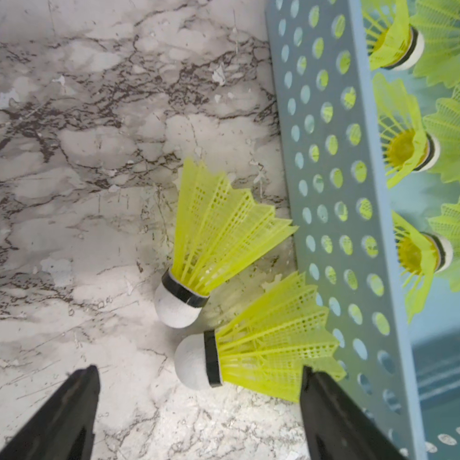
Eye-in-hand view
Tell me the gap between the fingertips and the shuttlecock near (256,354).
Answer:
From the fingertips, the distance to the shuttlecock near (256,354) comes to 68 millimeters.
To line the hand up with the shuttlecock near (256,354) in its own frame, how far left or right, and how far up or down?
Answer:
To line the gripper up with the shuttlecock near (256,354) in its own frame, it should move 29 millimeters right and 42 millimeters down.
